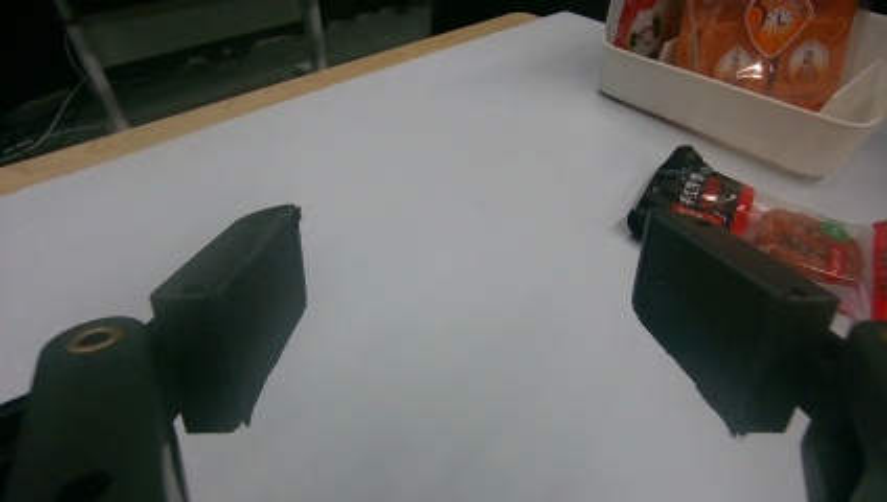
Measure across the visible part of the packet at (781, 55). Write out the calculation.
Physical size ≈ 13.6 cm
Edges: (678, 55), (844, 55)
Apparent size = 844 − 678 = 166 px
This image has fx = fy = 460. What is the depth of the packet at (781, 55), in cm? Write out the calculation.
Distance = focal length × physical size / apparent size = 460 × 13.6 / 166 = 37.7 cm
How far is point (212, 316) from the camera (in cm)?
6.8
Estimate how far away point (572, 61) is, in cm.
51.5
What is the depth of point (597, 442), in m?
0.20
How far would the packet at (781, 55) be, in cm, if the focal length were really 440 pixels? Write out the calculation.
Distance = focal length × physical size / apparent size = 440 × 13.6 / 166 = 36.0 cm
